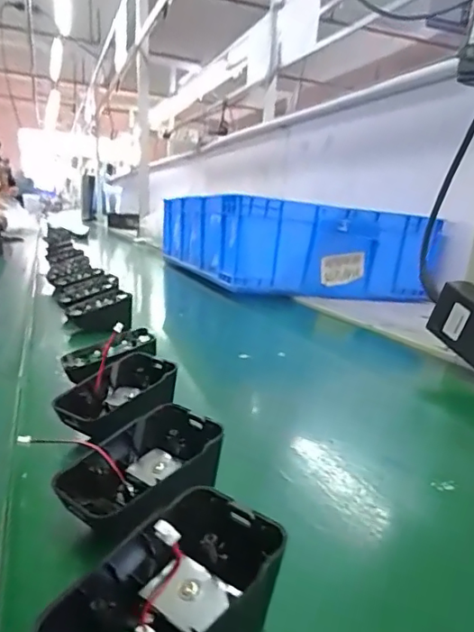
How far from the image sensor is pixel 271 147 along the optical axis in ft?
5.83

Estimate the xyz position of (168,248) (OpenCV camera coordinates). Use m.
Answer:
(-0.161, -0.150, 1.295)

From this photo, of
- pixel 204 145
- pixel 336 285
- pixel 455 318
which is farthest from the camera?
pixel 204 145

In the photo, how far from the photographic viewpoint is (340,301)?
3.025 feet

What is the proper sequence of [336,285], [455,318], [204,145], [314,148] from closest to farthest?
[455,318]
[336,285]
[314,148]
[204,145]

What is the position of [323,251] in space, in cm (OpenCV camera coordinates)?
(14.3, -10.0, 89.2)

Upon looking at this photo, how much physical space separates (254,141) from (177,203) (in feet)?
2.40

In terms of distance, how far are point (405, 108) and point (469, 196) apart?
0.28 m

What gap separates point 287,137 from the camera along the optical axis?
1.67 meters

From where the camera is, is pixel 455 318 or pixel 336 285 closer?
pixel 455 318

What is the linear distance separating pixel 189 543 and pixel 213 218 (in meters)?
0.91

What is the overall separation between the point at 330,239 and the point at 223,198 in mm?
185

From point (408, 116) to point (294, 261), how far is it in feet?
1.59

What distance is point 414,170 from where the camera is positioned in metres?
1.24

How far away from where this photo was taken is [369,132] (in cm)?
129.1

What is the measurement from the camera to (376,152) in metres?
1.31

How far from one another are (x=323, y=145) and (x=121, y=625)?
1.47 metres

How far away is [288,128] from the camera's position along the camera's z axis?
1.65m

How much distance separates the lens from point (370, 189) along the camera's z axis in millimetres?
1412

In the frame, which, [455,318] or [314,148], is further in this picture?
[314,148]

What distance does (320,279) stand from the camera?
2.984 ft

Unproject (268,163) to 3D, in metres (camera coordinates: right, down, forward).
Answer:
(0.103, -0.475, 1.814)
